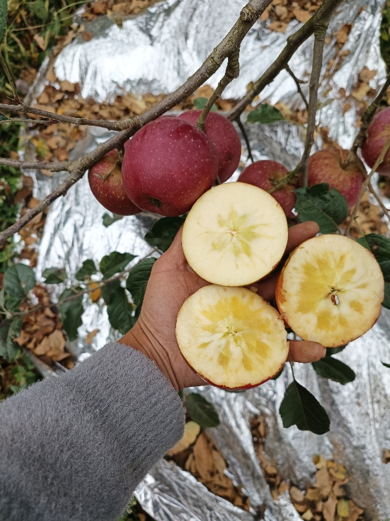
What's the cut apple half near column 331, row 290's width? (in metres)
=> 0.081 metres
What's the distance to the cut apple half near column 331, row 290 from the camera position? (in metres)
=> 0.370 metres
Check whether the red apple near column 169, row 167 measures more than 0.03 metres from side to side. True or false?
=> True
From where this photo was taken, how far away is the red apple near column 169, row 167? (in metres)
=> 0.328 metres
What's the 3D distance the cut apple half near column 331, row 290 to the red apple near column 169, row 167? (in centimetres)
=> 15.7 centimetres
